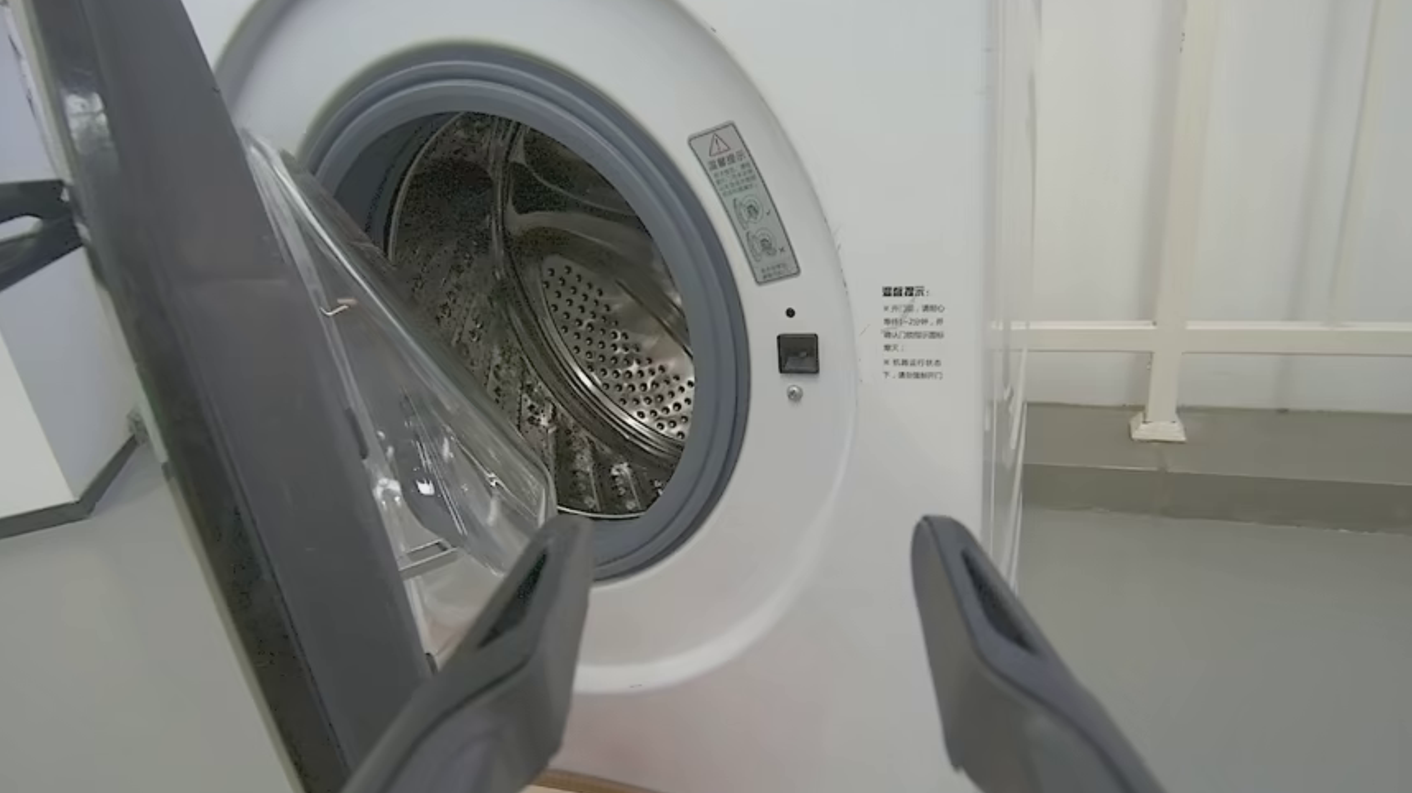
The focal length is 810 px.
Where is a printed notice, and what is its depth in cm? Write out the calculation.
Position in the image: (914, 313)
Edges: (914, 285), (914, 380)
Apparent size = 380 − 285 = 95 px
True size ≈ 4.6 cm
Distance = focal length × true size ÷ apparent size = 810 × 4.6 ÷ 95 = 39.2 cm
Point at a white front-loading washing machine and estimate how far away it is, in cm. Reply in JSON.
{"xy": [629, 50], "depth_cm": 40.4}
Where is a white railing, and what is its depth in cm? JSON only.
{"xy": [1169, 338], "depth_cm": 118.7}
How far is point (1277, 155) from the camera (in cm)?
113.8
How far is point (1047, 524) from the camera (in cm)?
118.4
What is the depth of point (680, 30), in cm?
38.9
